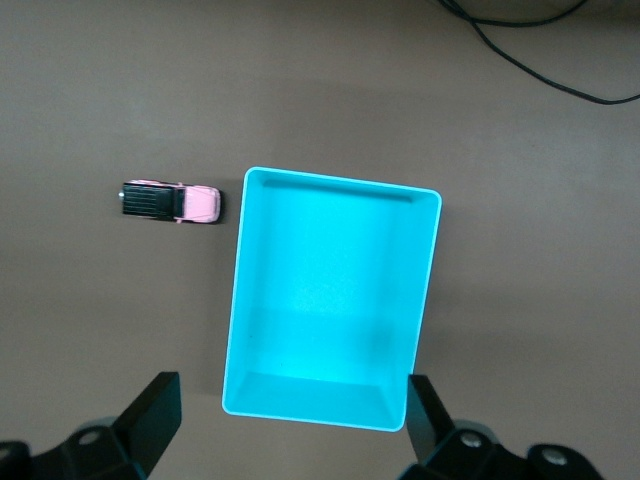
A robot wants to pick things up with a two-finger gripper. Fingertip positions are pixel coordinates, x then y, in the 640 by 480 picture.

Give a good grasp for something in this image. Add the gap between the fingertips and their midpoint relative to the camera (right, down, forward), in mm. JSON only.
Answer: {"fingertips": [[175, 226], [177, 177]], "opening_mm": 70, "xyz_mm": [-208, -56, 551]}

